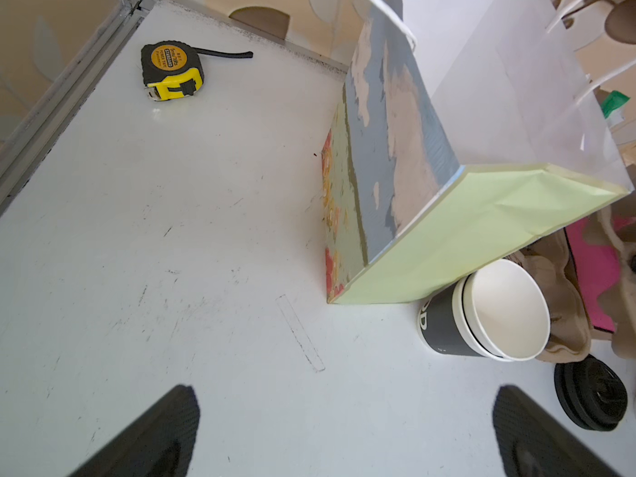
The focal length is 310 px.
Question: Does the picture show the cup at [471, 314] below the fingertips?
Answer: No.

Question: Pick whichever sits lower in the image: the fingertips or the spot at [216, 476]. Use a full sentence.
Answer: In the image, the spot at [216, 476] appears lower than the fingertips.

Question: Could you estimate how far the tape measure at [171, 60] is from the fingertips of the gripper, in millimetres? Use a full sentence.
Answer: From the fingertips, the distance to the tape measure at [171, 60] comes to 445 mm.

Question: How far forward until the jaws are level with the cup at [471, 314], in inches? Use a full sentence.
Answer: The approach-axis offset between the TCP and the cup at [471, 314] is 6.1 in.

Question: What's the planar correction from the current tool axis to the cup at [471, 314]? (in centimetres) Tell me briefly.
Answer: Move 11.5 cm to the right and 10.4 cm down.

